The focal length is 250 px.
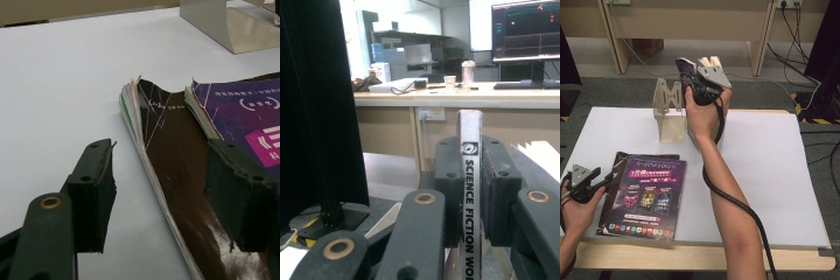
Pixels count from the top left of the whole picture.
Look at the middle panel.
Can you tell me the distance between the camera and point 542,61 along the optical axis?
157.0cm

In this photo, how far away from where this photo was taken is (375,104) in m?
1.655

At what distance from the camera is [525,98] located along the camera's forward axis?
128.3cm

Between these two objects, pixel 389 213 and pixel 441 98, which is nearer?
pixel 389 213

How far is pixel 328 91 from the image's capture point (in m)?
1.328

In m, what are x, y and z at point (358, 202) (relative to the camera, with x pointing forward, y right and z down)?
(1.525, -0.353, 0.366)

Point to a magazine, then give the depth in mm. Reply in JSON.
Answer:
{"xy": [469, 152], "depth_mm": 93}

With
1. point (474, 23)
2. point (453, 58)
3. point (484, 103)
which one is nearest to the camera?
point (484, 103)

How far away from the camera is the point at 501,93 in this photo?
139.9 centimetres

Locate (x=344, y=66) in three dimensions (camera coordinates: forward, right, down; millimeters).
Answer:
(1261, -358, -357)

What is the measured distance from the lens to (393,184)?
6.759 ft

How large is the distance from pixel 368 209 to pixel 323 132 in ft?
1.980

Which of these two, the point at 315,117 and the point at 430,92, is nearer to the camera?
the point at 315,117

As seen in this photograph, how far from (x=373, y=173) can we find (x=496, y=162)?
2269mm

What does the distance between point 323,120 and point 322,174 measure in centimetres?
30.0

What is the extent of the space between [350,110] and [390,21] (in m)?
4.122

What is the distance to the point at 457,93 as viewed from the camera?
147.9 cm

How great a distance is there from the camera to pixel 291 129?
4.551ft
